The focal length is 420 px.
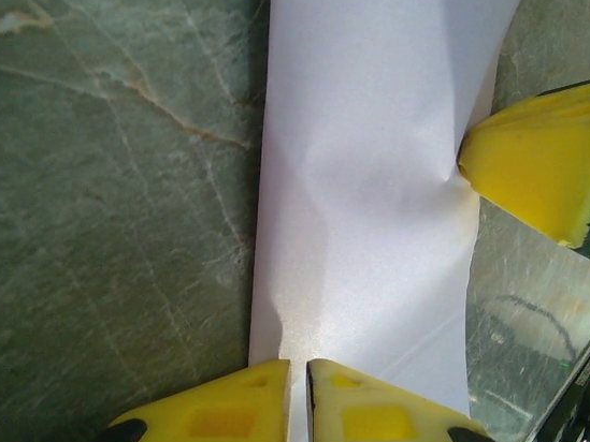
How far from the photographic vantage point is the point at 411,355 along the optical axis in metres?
0.14

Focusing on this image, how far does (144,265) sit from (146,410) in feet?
0.09

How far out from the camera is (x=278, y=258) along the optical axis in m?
0.09

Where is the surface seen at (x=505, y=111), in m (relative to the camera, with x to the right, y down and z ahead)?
(0.066, -0.035, 0.133)

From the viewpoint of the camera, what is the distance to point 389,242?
112mm

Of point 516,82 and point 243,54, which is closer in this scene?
point 243,54

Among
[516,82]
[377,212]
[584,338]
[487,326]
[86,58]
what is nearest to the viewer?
[86,58]

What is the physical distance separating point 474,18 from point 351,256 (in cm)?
7.4

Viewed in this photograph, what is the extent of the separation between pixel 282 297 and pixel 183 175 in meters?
0.04

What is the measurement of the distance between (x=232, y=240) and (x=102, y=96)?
32 mm

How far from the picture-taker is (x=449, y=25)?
0.353 feet

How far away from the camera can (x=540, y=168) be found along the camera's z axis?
4.39 inches

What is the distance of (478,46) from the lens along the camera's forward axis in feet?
0.40

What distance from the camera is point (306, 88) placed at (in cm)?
8.0

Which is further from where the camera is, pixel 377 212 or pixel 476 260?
pixel 476 260

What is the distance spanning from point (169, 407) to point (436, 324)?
0.332 feet

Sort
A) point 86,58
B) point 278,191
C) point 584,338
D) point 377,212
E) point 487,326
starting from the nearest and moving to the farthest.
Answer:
point 86,58
point 278,191
point 377,212
point 487,326
point 584,338

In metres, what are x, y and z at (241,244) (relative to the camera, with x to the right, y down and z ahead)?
(-0.010, 0.004, 0.078)

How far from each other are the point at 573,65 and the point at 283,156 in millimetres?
169

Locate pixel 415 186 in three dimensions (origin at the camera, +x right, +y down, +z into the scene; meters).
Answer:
(0.032, -0.009, 0.114)

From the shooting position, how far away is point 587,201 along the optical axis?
0.10 m

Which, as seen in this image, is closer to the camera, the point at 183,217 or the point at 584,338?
the point at 183,217

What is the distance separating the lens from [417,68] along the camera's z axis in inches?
4.05
